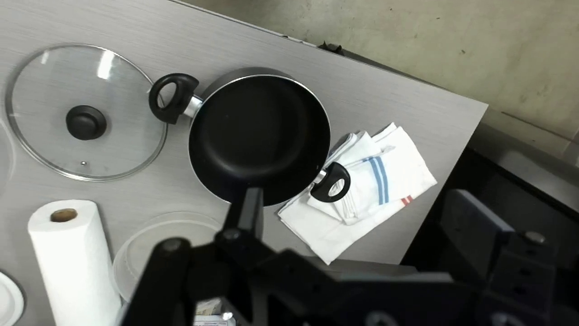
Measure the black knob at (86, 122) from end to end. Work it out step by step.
Actual size ~ 5.6 cm
Edges: (84, 105), (88, 139)
Size in pixels = sqrt((88 - 84)**2 + (139 - 105)**2) = 34 px
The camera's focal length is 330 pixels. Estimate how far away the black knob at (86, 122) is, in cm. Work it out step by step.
Depth = focal length * actual size / size in pixels = 330 * 5.6 / 34 = 54.4 cm
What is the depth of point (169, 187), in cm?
66.7
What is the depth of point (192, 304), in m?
0.11
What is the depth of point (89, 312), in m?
0.62
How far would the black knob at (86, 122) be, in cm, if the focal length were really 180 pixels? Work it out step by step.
Depth = focal length * actual size / size in pixels = 180 * 5.6 / 34 = 29.6 cm
